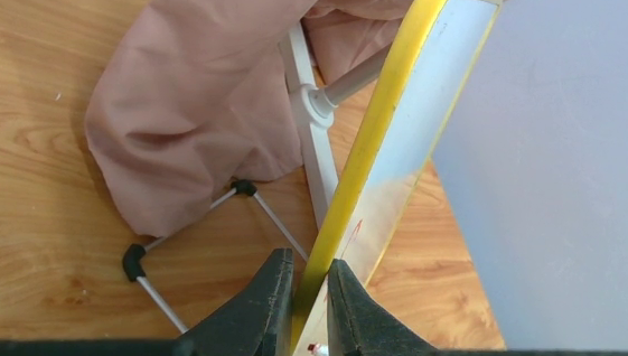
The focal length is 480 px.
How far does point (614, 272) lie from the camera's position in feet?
2.491

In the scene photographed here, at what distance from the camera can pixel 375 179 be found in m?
0.150

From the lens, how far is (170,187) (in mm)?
325

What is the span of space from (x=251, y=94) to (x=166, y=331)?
24.7 centimetres

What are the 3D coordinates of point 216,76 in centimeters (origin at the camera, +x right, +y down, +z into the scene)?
(-6.0, -6.2, 30.3)

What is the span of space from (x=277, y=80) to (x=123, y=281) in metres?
0.295

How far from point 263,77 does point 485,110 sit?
1.780ft

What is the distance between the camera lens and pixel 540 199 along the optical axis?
0.833 m

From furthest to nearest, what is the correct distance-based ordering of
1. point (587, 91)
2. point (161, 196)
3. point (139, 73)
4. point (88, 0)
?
point (587, 91) → point (88, 0) → point (161, 196) → point (139, 73)

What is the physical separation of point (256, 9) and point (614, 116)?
2.368 ft

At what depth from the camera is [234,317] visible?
3.58 inches

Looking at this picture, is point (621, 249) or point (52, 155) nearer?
point (52, 155)

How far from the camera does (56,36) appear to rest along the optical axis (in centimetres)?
34.2

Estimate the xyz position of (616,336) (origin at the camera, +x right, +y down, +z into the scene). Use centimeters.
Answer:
(47.9, 25.1, 74.8)

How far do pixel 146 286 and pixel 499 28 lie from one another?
820 millimetres

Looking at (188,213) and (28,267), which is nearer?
(28,267)

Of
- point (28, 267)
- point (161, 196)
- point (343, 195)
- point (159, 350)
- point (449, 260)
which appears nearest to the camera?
point (159, 350)

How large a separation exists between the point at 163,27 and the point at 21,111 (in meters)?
0.104

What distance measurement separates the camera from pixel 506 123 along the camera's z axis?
877 mm

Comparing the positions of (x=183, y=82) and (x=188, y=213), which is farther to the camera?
(x=188, y=213)

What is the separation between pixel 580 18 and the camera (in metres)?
0.823

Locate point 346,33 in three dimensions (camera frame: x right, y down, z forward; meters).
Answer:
(0.041, -0.184, 0.628)

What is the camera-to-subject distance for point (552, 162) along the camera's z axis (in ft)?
2.714
